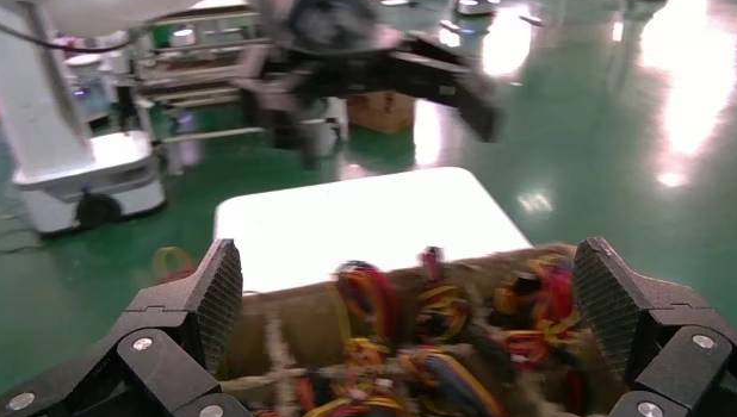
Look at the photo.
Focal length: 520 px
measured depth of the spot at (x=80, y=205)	2210 millimeters.
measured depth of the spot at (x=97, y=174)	2207 millimeters.
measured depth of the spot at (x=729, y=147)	2530 millimeters.
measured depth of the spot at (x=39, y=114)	2042 millimeters.
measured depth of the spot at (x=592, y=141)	2684 millimeters.
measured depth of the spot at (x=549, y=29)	4509 millimeters.
